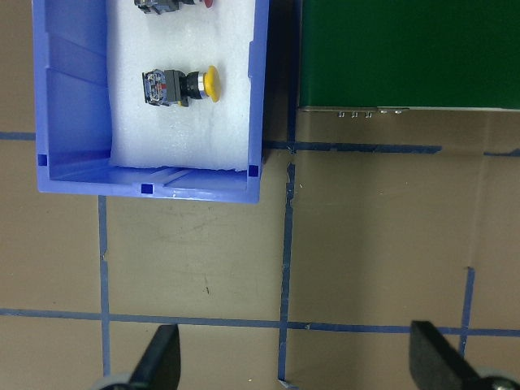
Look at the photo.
Depth-wise, along the approach, the yellow cap lies in front of the fingers by 0.261 m.
The left-right offset of the yellow cap with respect to the end effector is 0.068 m left.
